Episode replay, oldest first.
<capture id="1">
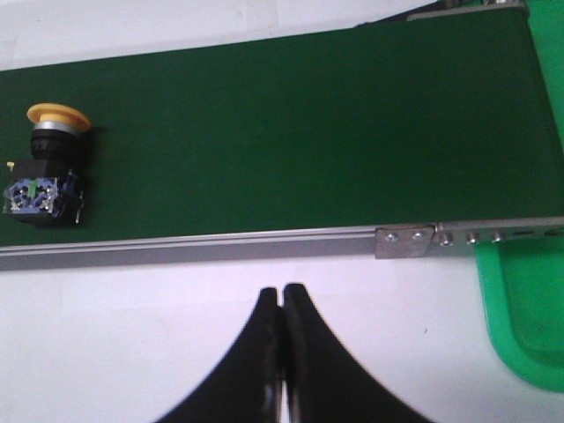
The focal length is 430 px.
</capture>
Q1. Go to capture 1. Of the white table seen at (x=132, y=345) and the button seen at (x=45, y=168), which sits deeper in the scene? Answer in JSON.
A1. {"estimate": "white table"}

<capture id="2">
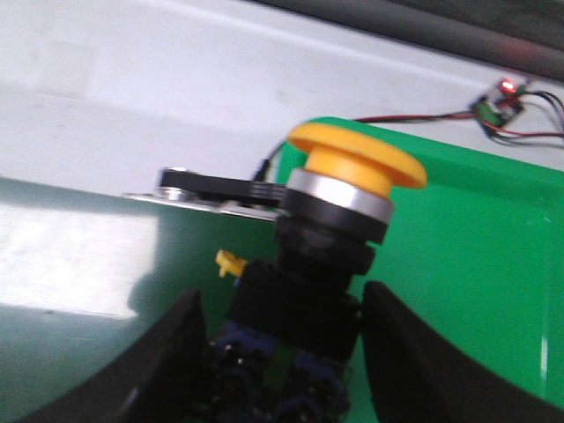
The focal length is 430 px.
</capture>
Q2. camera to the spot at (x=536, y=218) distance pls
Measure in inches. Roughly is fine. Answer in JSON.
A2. {"estimate_in": 14}

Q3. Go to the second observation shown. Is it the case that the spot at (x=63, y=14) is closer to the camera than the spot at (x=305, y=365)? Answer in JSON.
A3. {"estimate": false}

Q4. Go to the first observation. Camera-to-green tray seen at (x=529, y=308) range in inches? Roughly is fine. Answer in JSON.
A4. {"estimate_in": 11}

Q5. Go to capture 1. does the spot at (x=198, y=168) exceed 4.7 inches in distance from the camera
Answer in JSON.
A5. {"estimate": true}

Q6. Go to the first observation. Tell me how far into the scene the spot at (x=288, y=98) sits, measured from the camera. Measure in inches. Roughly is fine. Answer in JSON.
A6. {"estimate_in": 12}

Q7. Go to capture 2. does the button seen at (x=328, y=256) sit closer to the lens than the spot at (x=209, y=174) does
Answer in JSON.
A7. {"estimate": true}

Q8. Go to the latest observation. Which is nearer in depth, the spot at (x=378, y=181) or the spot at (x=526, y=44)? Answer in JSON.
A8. {"estimate": "spot at (x=378, y=181)"}

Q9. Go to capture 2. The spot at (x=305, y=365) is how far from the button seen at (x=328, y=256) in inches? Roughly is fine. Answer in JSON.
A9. {"estimate_in": 1}

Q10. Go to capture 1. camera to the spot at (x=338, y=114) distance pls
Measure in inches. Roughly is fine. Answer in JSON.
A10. {"estimate_in": 11}

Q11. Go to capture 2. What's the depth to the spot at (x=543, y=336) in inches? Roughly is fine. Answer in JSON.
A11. {"estimate_in": 13}

